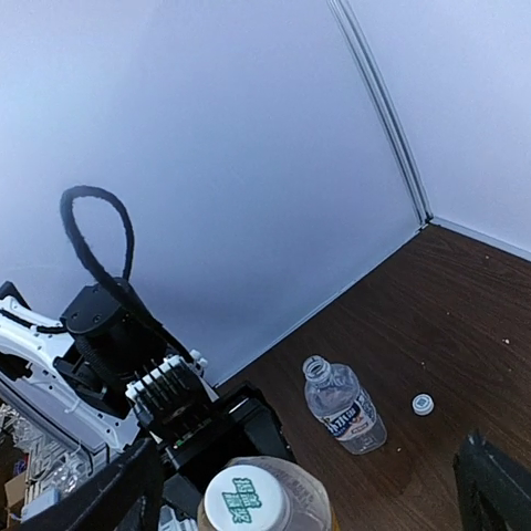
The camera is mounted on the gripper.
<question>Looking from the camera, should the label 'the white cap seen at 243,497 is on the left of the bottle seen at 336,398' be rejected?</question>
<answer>no</answer>
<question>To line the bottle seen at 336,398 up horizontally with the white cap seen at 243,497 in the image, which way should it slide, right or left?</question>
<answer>left</answer>
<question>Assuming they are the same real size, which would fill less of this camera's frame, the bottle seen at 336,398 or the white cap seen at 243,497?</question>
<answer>the bottle</answer>
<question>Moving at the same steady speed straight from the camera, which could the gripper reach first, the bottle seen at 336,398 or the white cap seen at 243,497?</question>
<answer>the white cap</answer>
